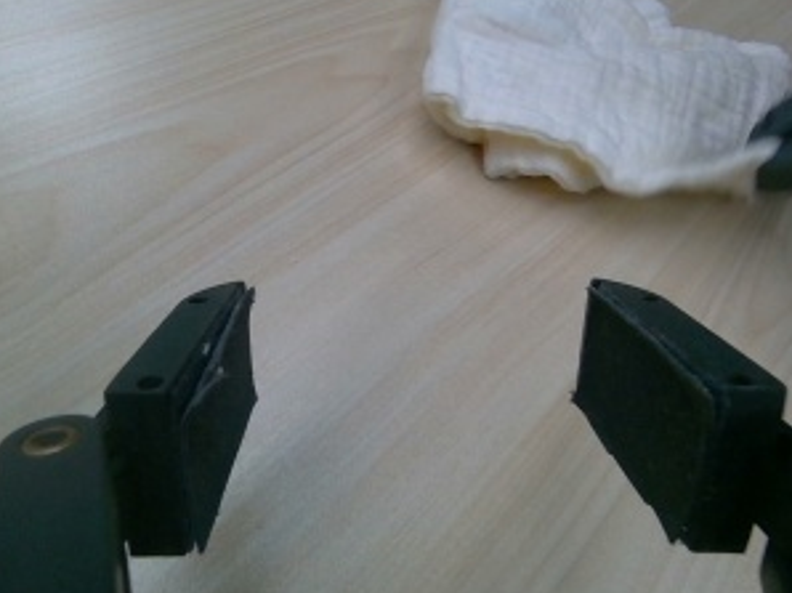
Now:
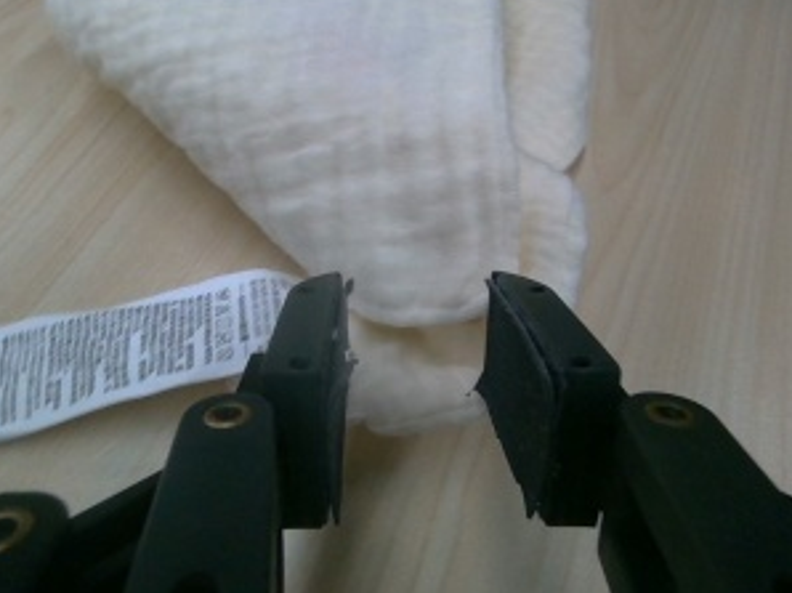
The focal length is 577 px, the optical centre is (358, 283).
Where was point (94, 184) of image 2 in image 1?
[436, 142]
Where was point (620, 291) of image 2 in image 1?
[789, 344]
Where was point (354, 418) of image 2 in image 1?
hidden
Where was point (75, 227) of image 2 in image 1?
[423, 163]
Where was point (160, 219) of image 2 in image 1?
[477, 179]
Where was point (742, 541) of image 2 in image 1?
on the gripper
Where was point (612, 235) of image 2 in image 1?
[789, 307]
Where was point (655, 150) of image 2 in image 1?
out of view
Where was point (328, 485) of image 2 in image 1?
on the gripper
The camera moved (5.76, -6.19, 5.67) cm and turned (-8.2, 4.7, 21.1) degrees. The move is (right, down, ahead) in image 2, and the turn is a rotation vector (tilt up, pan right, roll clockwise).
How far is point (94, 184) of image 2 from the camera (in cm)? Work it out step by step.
Match in image 1: (436, 142)
Lens distortion: small
Corrected for the turn = (436, 142) rotated by (8.2, -4.7, -21.1) degrees = (318, 42)
Parallax in x = 318 - 94 = 224 px
Pixels from centre = 318 - 358 = -40 px
Depth = (focal length * move right - pixels from centre * move ahead) / parallax = (577 * 5.76 - (-40) * 5.67) / 224 = (3323.52 - (-226.8)) / 224 = 3550.32 / 224 = 15.8 cm
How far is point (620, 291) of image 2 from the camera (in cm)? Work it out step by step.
Match in image 1: (789, 344)
Lens distortion: small
Corrected for the turn = (789, 344) rotated by (8.2, -4.7, -21.1) degrees = (704, 118)
Parallax in y = 118 - 291 = -173 px
Pixels from centre = 118 - 283 = -165 px
Depth = (focal length * move down - pixels from centre * move ahead) / parallax = (577 * (-6.19) - (-165) * 5.67) / (-173) = (-3571.63 - (-935.55)) / (-173) = -2636.08 / (-173) = 15.2 cm
